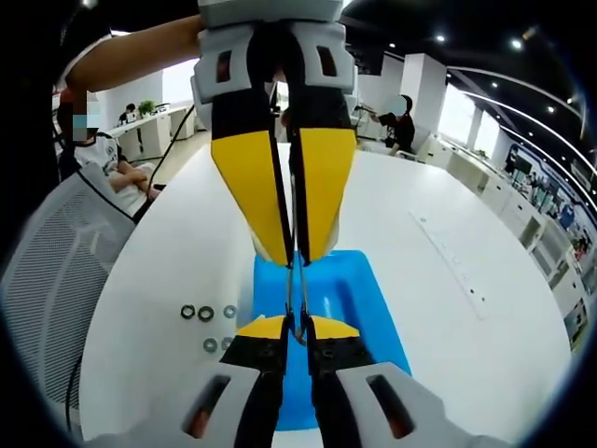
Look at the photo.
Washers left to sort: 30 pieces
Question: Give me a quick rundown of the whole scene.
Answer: A gripper with yellow-and-black fingers is over a white table, with a blue tray beneath it and small metal rings to the left. People are sitting around an open office with ceiling lights and windows in the background.

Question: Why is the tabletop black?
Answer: It isn't black, the tabletop is white.

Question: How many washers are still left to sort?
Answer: There are 30 pieces left to sort.

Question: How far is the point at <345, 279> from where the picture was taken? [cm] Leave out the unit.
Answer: 23.4

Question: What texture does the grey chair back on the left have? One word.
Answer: Mesh

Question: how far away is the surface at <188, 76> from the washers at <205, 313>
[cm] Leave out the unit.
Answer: 497.6

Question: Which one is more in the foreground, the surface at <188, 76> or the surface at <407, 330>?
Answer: surface at <407, 330>

